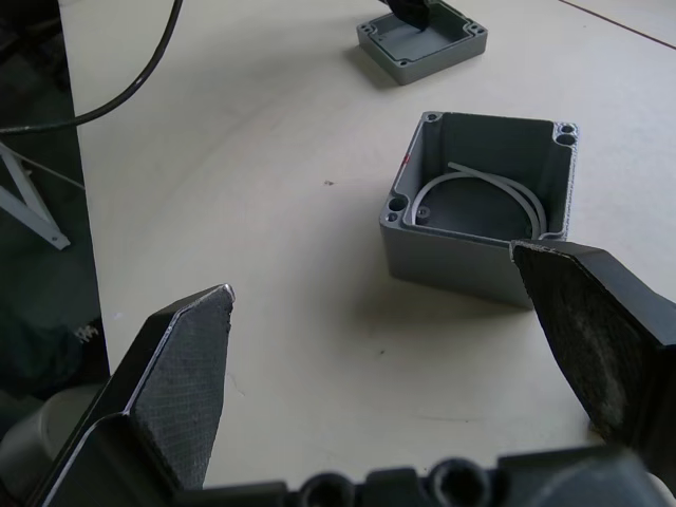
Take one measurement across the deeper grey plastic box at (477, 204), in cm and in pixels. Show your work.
Real span ≈ 8.8 cm
Opposite edges: (458, 290), (497, 117)
Apparent span = √((497 - 458)² + (290 - 117)²) = 177 px
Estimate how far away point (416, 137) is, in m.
0.209
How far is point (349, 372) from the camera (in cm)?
18.1
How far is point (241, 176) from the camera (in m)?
0.273
